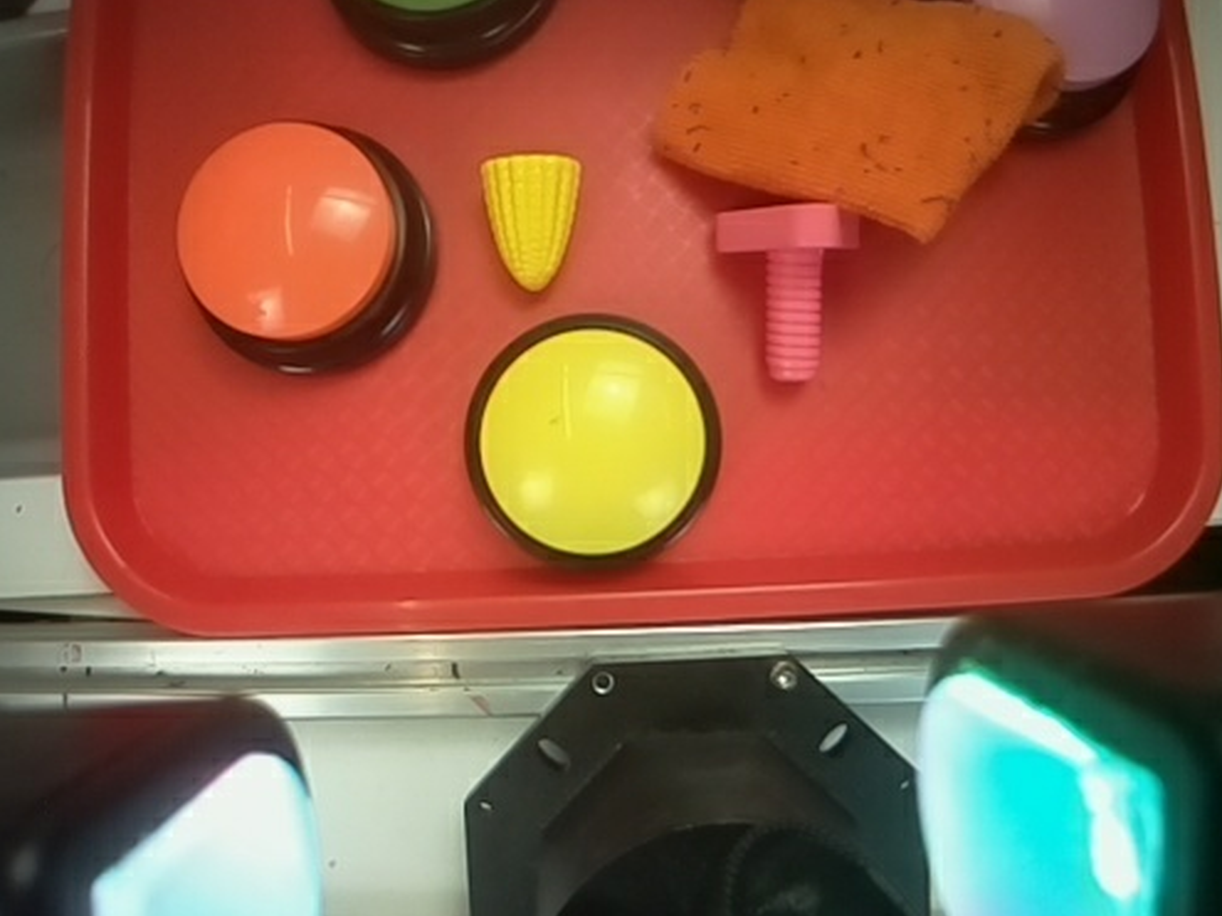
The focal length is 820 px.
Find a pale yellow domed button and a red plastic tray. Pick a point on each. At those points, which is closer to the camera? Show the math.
Pale yellow domed button: at (596, 438), depth ≈ 25.3 cm
Red plastic tray: at (1038, 490), depth ≈ 29.2 cm
Compare the depths: 25.3 < 29.2
Closer: pale yellow domed button
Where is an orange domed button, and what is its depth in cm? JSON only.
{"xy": [297, 238], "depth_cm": 25.7}
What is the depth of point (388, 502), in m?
0.28
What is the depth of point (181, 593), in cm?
27.3
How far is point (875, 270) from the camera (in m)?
0.29
